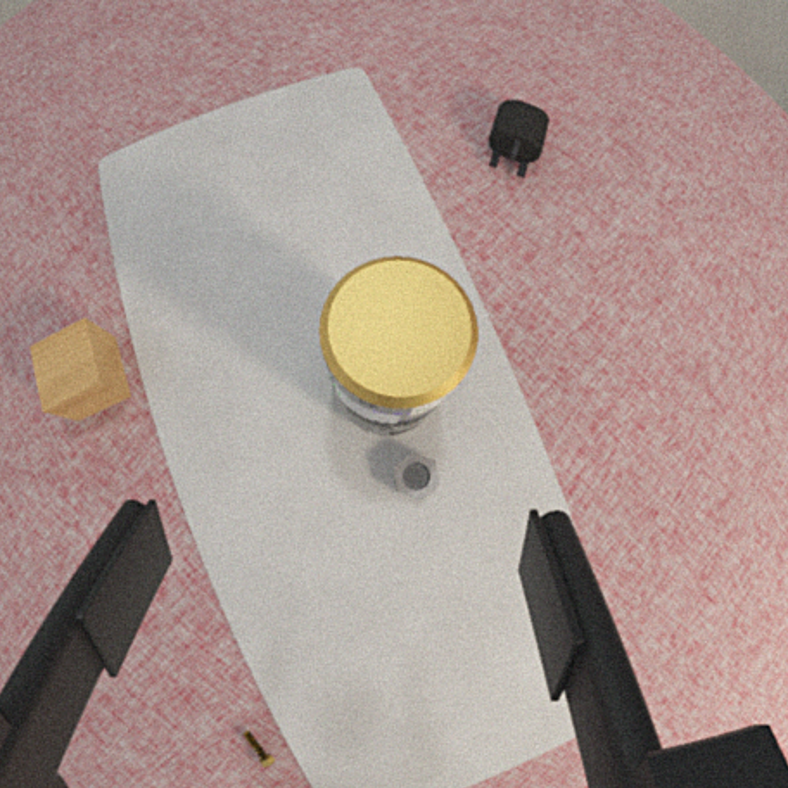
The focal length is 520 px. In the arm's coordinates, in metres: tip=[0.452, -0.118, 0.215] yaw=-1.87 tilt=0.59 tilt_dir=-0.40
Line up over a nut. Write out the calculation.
Nut: at (425, 465)
Going straight down, the gripper lands at: (355, 500)
Gap right in the picture ≈ 0.042 m
Gap up in the picture ≈ 0.022 m
Picture right, in the arm's axes = (cos(yaw), sin(yaw)) = (cos(-1.87), sin(-1.87)) = (-0.295, -0.956)
Picture up, in the arm's axes = (-sin(yaw), cos(yaw)) = (0.956, -0.295)
Move = gap right × picture right + gap up × picture up = 0.042 × (-0.295, -0.956) + 0.022 × (0.956, -0.295) = (0.009, -0.047) m
New position = tip + move = (0.452, -0.118) + (0.009, -0.047) = (0.461, -0.165) m
Length of the move = √(0.009² + (-0.047)²) = 0.048 m
Lined up before the move (within 0.02 m)? 0.048 ≥ 0.02, so no
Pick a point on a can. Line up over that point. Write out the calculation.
Can: at (396, 341)
Going straight down, the gripper lands at: (355, 500)
Gap right in the picture ≈ 0.017 m
Gap up in the picture ≈ 0.067 m
Picture right, in the arm's axes = (cos(yaw), sin(yaw)) = (cos(-1.87), sin(-1.87)) = (-0.295, -0.956)
Picture up, in the arm's axes = (-sin(yaw), cos(yaw)) = (0.956, -0.295)
Move = gap right × picture right + gap up × picture up = 0.017 × (-0.295, -0.956) + 0.067 × (0.956, -0.295) = (0.059, -0.036) m
New position = tip + move = (0.452, -0.118) + (0.059, -0.036) = (0.511, -0.154) m
Length of the move = √(0.059² + (-0.036)²) = 0.069 m
Lined up before the move (within 0.02 m)? 0.069 ≥ 0.02, so no
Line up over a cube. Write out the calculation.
Cube: at (78, 370)
Going straight down, the gripper lands at: (355, 500)
Gap right in the picture ≈ -0.171 m
Gap up in the picture ≈ 0.072 m
Picture right, in the arm's axes = (cos(yaw), sin(yaw)) = (cos(-1.87), sin(-1.87)) = (-0.295, -0.956)
Picture up, in the arm's axes = (-sin(yaw), cos(yaw)) = (0.956, -0.295)
Move = gap right × picture right + gap up × picture up = -0.171 × (-0.295, -0.956) + 0.072 × (0.956, -0.295) = (0.119, 0.142) m
New position = tip + move = (0.452, -0.118) + (0.119, 0.142) = (0.571, 0.024) m
Length of the move = √(0.119² + 0.142²) = 0.185 m
Lined up before the move (within 0.02 m)? 0.185 ≥ 0.02, so no
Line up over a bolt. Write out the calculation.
Bolt: at (258, 749)
Going straight down, the gripper lands at: (355, 500)
Gap right in the picture ≈ -0.065 m
Gap up in the picture ≈ -0.171 m
Picture right, in the arm's axes = (cos(yaw), sin(yaw)) = (cos(-1.87), sin(-1.87)) = (-0.295, -0.956)
Picture up, in the arm's axes = (-sin(yaw), cos(yaw)) = (0.956, -0.295)
Move = gap right × picture right + gap up × picture up = -0.065 × (-0.295, -0.956) + (-0.171) × (0.956, -0.295) = (-0.144, 0.113) m
New position = tip + move = (0.452, -0.118) + (-0.144, 0.113) = (0.308, -0.005) m
Length of the move = √((-0.144)² + 0.113²) = 0.183 m
Lined up before the move (within 0.02 m)? 0.183 ≥ 0.02, so no
